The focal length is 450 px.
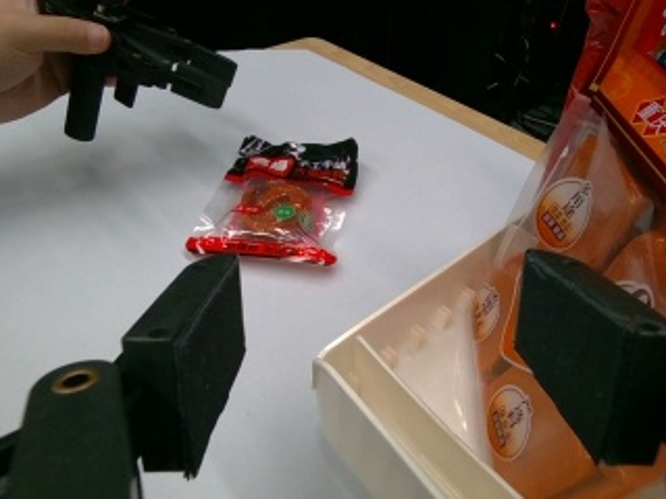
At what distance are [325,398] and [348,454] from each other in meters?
0.032

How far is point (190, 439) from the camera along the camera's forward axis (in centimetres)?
7.0

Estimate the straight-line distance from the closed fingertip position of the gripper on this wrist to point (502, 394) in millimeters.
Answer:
150

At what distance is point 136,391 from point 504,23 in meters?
1.763

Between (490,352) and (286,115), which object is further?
(286,115)

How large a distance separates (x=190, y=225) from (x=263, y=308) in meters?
0.110

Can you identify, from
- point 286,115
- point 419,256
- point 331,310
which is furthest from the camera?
point 286,115

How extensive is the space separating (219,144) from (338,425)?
342 mm

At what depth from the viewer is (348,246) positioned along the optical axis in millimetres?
359

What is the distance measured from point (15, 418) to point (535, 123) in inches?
78.55

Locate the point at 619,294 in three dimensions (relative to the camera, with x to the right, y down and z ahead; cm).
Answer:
(4.9, 0.8, 7.6)

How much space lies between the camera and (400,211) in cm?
39.2

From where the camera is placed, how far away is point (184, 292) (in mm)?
81

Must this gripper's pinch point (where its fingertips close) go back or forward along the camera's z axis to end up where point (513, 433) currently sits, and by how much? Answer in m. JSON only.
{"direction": "forward", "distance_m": 0.098}

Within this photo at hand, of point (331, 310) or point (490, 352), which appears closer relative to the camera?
point (490, 352)

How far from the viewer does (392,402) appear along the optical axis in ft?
0.712

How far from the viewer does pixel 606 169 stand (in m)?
0.191

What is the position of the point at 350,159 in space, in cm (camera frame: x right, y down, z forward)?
(1.6, -8.2, 41.2)

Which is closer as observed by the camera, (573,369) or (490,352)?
(573,369)

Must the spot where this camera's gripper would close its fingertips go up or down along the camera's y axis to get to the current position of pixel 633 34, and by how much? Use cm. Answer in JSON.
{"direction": "up", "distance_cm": 10.4}

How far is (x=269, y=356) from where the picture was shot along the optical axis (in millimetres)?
285

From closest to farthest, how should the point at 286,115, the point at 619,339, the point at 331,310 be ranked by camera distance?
1. the point at 619,339
2. the point at 331,310
3. the point at 286,115

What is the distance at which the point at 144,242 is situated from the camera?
358 millimetres

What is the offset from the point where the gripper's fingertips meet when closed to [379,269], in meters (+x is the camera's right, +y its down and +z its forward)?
(0.024, 0.008, 0.229)

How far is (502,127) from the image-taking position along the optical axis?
0.530 metres

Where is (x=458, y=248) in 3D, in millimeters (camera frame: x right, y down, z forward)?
(101, -1, 359)
